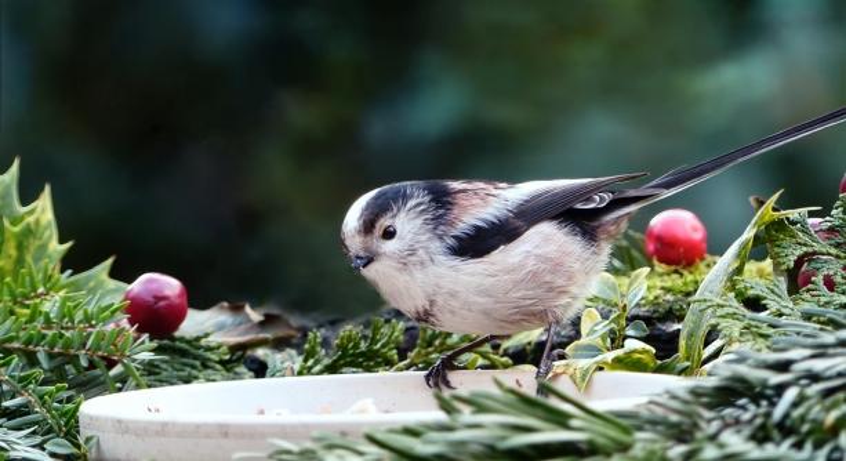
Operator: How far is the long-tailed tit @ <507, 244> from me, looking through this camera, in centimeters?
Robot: about 45.9 cm
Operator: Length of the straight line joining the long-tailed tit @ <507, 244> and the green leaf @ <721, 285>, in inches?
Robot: about 3.6 in
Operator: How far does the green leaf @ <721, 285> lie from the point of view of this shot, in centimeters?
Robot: about 37.8 cm
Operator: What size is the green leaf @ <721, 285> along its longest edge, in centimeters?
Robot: about 4.0 cm
